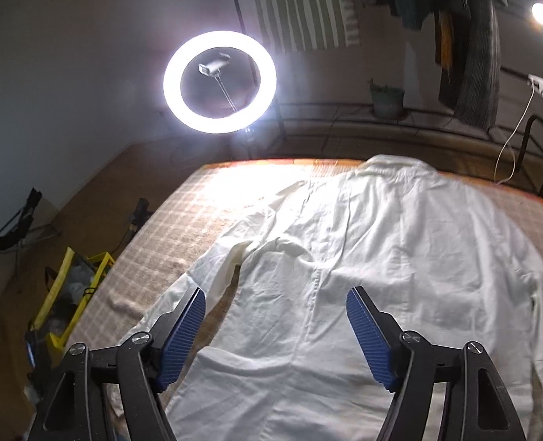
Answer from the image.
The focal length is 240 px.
Give me the range from the camera to the checked beige table cover at <203, 210>. Report lengths in cm. A rough figure will do. Digits only. -> 49
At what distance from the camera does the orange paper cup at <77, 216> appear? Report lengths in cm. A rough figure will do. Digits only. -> Not in view
Give a pixel on the white long-sleeved shirt, and its distance along the optical axis in cm. -> <378, 280>, 25 centimeters
